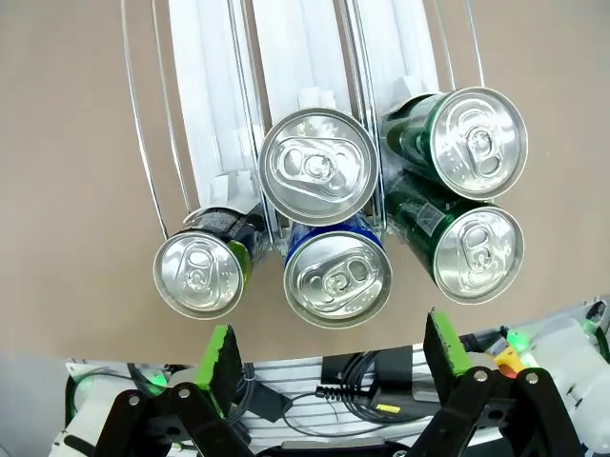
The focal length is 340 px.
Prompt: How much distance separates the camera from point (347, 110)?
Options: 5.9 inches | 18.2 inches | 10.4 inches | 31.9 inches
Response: 10.4 inches

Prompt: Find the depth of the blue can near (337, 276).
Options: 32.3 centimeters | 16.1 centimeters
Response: 16.1 centimeters

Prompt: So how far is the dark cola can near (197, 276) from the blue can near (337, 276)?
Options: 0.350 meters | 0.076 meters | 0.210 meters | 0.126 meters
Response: 0.076 meters

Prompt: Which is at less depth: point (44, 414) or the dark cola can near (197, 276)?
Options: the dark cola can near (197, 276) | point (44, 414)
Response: the dark cola can near (197, 276)

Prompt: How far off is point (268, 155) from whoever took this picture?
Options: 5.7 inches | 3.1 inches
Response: 5.7 inches

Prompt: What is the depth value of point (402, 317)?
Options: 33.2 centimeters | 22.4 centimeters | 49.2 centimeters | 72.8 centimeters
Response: 33.2 centimeters

